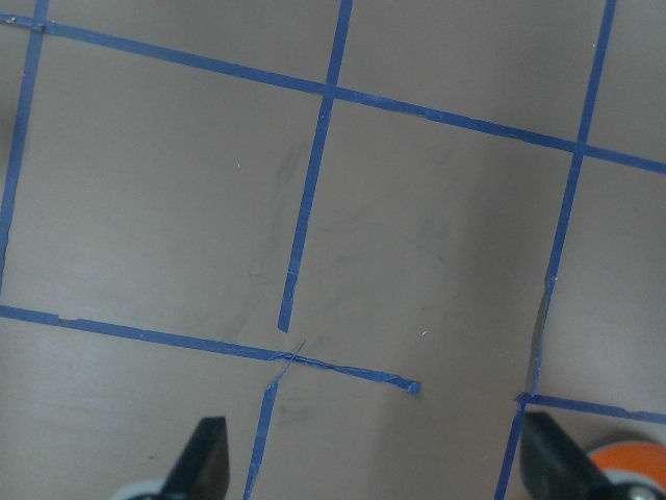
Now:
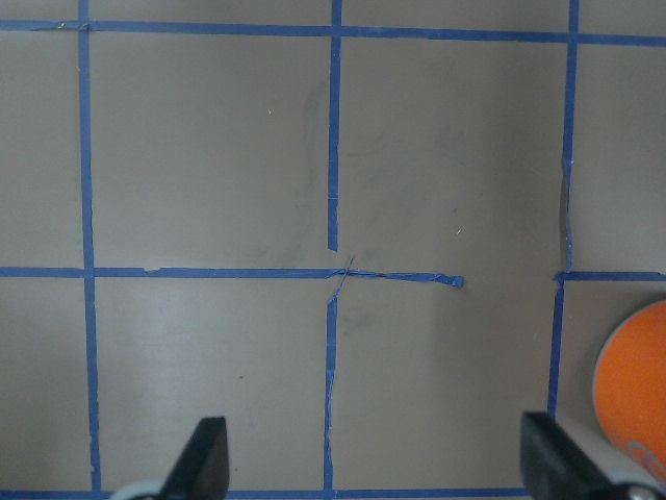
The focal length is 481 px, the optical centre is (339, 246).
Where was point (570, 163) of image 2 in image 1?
[554, 279]
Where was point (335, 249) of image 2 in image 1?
[285, 330]
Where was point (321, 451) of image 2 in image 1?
out of view
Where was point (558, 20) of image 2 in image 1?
[567, 127]
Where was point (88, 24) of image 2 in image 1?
[45, 25]
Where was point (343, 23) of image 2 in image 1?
[339, 84]
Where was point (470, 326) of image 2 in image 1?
[419, 437]
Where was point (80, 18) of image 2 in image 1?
[36, 16]
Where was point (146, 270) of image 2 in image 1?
[60, 318]
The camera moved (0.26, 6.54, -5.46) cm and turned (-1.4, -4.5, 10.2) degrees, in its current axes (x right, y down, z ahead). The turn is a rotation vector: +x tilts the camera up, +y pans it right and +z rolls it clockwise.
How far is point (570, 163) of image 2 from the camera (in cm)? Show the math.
In image 1: (554, 279)
Lens distortion: small
Without the rotation = (554, 279) rotated by (1.4, 4.5, -10.2) degrees = (602, 225)
Disparity in y = 225 - 163 = 62 px
Pixels from centre = 225 - 246 = -21 px
Depth = (focal length * move down - pixels from centre * move ahead) / disparity = (481 * 6.54 - (-21) * (-5.46)) / 62 = (3145.74 - 114.66) / 62 = 3031.08 / 62 = 48.9 cm
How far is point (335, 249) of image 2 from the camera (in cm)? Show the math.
In image 1: (285, 330)
Lens distortion: small
Without the rotation = (285, 330) rotated by (1.4, 4.5, -10.2) degrees = (337, 322)
Disparity in y = 322 - 249 = 73 px
Pixels from centre = 322 - 246 = 76 px
Depth = (focal length * move down - pixels from centre * move ahead) / disparity = (481 * 6.54 - 76 * (-5.46)) / 73 = (3145.74 - (-414.96)) / 73 = 3560.7 / 73 = 48.8 cm
